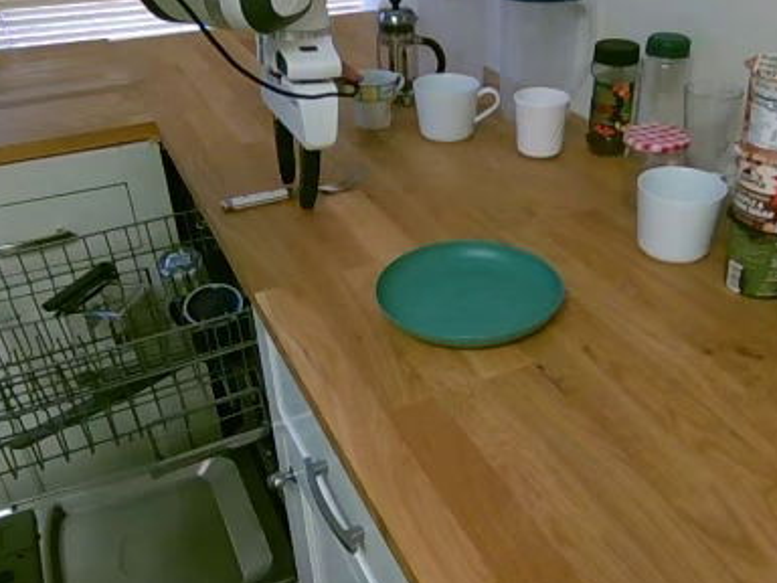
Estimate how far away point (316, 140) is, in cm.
91.4
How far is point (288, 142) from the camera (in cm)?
104.7
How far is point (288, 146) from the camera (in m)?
1.050
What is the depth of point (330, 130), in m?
0.917
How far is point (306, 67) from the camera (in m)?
0.882
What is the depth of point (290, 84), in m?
0.897
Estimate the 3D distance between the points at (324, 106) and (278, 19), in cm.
11.2
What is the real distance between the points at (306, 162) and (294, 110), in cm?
6.6
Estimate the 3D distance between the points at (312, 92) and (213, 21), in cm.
12.6
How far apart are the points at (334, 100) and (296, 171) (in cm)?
19.3
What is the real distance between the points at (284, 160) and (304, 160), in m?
0.106
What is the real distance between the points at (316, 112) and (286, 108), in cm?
8.4
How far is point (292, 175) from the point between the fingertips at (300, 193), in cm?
4.1
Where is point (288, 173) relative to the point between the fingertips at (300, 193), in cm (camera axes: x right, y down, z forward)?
-2.1, -3.1, 2.1
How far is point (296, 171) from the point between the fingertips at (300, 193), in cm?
4.3
